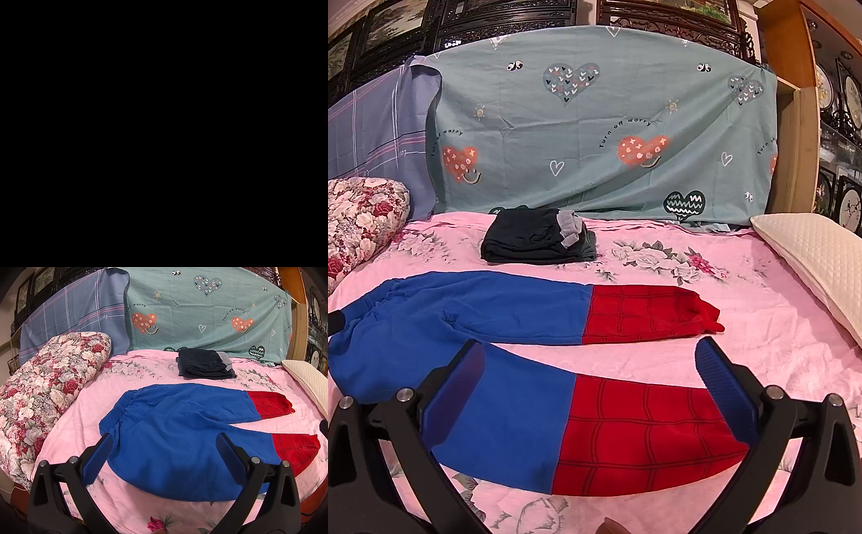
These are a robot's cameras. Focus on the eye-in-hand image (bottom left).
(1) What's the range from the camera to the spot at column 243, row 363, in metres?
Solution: Estimated at 0.619 metres.
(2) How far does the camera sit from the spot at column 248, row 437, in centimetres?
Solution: Close to 23.9 centimetres.
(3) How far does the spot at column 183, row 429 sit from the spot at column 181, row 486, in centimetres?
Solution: 11.9 centimetres
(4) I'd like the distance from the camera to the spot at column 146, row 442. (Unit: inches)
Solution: The spot at column 146, row 442 sits about 9.0 inches away.
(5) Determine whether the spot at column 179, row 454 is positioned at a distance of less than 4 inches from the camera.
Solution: No
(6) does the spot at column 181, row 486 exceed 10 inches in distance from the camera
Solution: No
